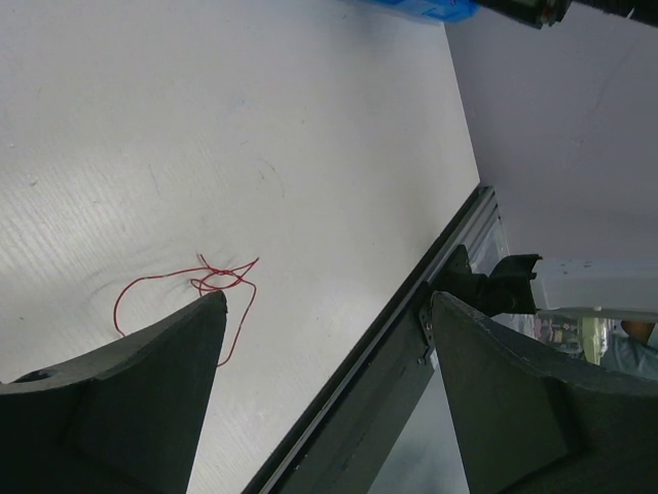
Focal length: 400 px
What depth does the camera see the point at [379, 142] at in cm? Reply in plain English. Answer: The distance from the camera to the point at [379, 142] is 53.4 cm.
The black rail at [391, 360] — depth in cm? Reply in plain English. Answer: Relative to the camera, the black rail at [391, 360] sits at a depth of 54.6 cm.
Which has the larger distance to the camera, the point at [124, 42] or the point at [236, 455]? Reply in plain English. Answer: Depth comparison of the point at [124, 42] and the point at [236, 455]: the farther is the point at [236, 455].
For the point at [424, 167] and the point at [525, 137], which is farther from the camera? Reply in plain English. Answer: Ranking the point at [424, 167] and the point at [525, 137] by depth, the farther comes out as the point at [525, 137].
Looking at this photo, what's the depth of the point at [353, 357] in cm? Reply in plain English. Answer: The camera's distance to the point at [353, 357] comes out to 49.0 cm.
